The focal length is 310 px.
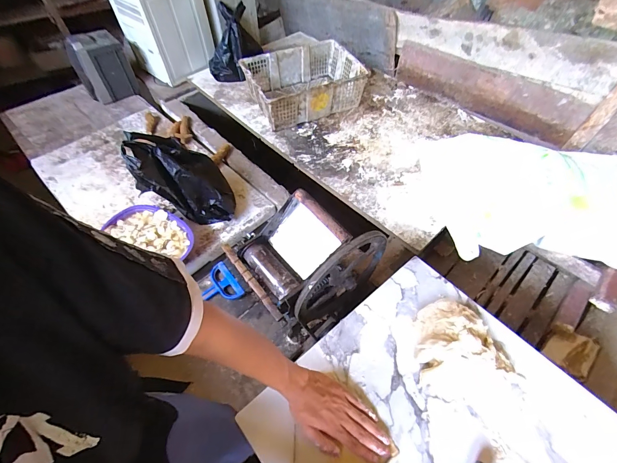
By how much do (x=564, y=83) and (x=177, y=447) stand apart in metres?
1.616

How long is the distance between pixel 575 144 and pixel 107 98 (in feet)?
6.614

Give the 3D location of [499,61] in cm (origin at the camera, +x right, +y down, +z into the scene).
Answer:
(78.4, -69.7, 125.6)

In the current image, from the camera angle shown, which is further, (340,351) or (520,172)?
(520,172)

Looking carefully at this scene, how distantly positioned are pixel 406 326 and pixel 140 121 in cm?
144.2

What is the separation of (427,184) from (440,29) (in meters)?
0.754

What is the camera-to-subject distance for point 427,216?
1039 millimetres

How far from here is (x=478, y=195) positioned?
1.010 meters

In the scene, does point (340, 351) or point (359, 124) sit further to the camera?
point (359, 124)

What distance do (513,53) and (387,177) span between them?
725mm

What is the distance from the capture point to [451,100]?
1.443 m

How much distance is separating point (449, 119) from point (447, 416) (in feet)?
4.087

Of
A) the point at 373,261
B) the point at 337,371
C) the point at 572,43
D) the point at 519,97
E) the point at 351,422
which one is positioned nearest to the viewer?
the point at 351,422

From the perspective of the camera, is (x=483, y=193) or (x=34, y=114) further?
(x=34, y=114)

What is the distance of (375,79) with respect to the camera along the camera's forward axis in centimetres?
156.3

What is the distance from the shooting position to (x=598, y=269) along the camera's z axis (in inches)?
36.31

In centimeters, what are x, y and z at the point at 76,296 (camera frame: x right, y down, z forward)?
(-16.0, 4.5, 21.5)

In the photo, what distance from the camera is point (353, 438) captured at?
1.613ft

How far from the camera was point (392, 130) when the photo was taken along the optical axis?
1.309 m

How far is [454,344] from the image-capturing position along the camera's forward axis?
519mm

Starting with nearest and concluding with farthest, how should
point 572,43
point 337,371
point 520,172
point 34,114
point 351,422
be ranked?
point 351,422, point 337,371, point 520,172, point 572,43, point 34,114

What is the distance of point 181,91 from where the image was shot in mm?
1528

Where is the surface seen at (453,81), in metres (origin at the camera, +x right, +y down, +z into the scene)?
(0.658, -0.679, 1.393)
